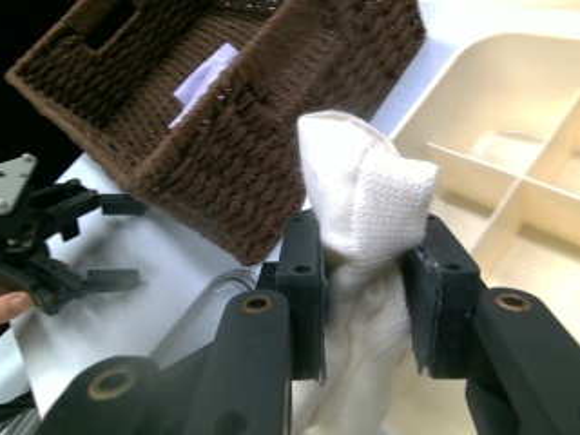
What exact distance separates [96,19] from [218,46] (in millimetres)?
147

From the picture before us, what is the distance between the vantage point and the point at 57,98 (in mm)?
509

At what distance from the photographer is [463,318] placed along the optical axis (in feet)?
0.231

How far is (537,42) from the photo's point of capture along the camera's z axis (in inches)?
7.43

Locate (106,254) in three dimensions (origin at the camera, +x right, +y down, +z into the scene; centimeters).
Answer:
(-18.5, 3.8, 41.7)

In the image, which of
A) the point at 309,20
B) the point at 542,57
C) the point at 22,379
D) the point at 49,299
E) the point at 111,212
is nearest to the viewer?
the point at 542,57

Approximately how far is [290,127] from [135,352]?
0.713 ft

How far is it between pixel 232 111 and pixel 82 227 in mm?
309

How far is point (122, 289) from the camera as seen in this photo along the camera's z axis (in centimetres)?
35.4

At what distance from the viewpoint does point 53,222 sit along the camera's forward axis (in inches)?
14.63

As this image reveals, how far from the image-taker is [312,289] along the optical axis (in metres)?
0.071

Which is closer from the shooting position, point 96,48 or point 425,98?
point 425,98

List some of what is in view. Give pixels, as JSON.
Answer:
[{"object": "white sock", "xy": [368, 191]}]

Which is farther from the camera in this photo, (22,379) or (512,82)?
(22,379)

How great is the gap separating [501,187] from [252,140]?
0.500ft

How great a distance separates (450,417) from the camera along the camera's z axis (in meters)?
0.185

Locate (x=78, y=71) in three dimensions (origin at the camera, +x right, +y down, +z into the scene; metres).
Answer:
(-0.261, -0.182, 0.513)

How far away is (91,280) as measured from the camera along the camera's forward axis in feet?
1.125
